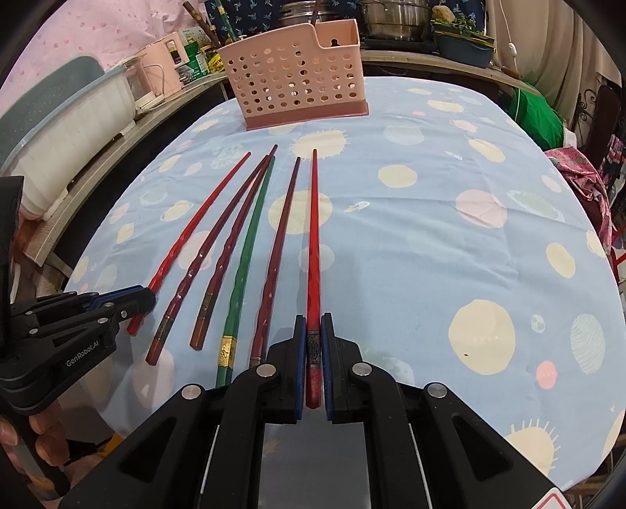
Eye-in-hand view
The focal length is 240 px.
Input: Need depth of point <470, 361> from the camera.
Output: 10.6 cm
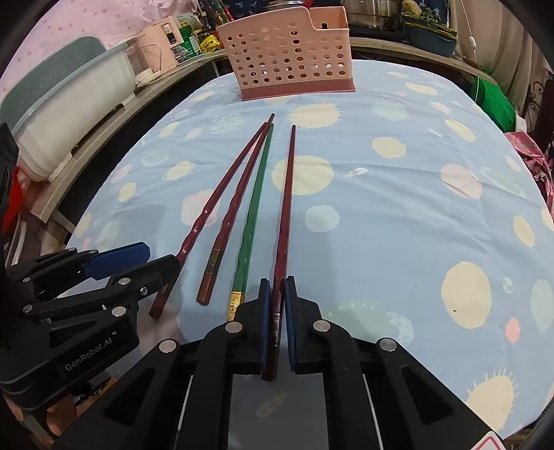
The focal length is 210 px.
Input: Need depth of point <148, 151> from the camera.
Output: 29.2 cm
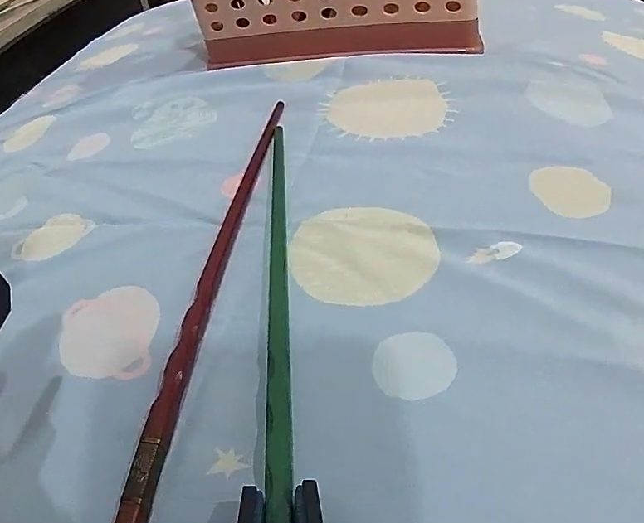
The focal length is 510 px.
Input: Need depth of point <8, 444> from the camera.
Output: 14.3 cm
